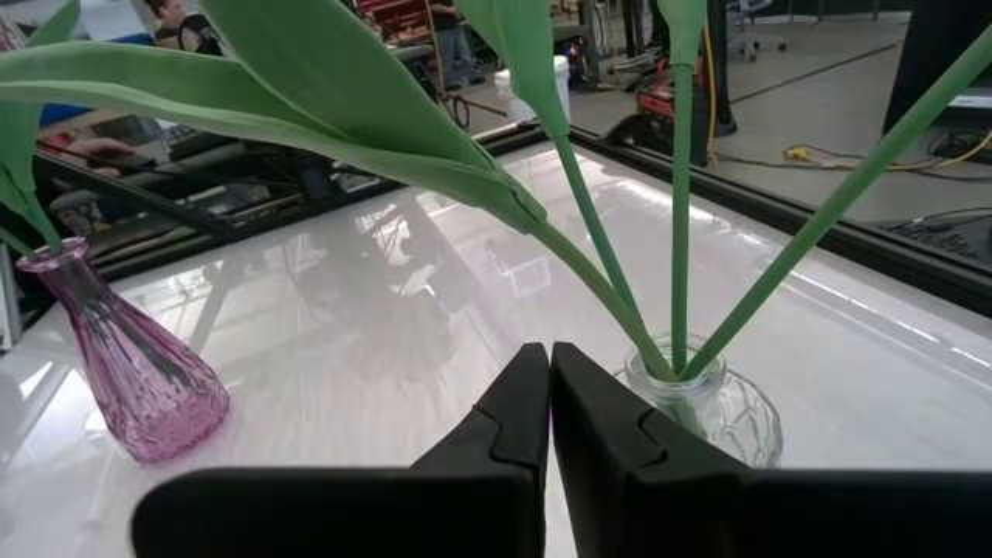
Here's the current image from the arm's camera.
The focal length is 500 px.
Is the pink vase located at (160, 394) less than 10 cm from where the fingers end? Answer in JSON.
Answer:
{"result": false}
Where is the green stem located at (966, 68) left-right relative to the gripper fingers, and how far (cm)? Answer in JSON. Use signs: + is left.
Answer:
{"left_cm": -8.3}
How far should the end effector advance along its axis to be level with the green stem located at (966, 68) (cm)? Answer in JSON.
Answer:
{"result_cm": 1.3}
